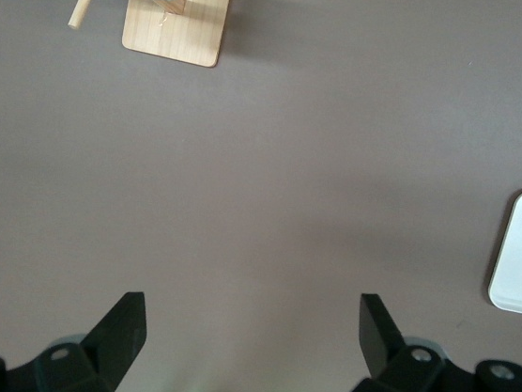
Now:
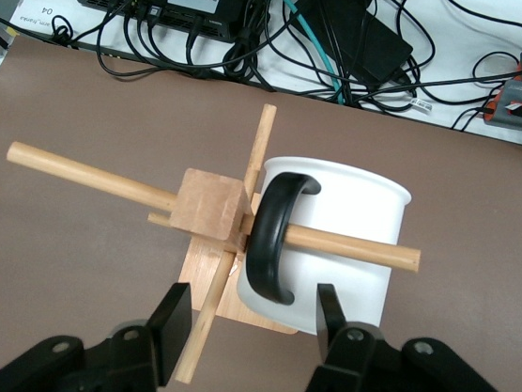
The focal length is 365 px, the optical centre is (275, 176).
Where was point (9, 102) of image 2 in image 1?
out of view
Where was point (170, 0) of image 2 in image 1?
out of view
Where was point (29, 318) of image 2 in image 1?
[26, 62]
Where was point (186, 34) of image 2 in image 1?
out of view
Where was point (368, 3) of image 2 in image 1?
out of view
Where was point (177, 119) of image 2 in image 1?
out of view
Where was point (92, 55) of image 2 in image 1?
out of view
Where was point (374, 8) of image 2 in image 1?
out of view
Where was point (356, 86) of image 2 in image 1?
out of view
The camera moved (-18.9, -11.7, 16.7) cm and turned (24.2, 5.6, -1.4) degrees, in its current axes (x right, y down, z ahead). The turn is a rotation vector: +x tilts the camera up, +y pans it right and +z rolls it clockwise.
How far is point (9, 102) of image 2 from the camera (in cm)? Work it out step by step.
Same point in image 1: out of view, so can't triangulate
Depth ≈ 51.0 cm
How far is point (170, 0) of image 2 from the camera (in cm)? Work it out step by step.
Same point in image 1: out of view, so can't triangulate
Depth ≈ 52.2 cm
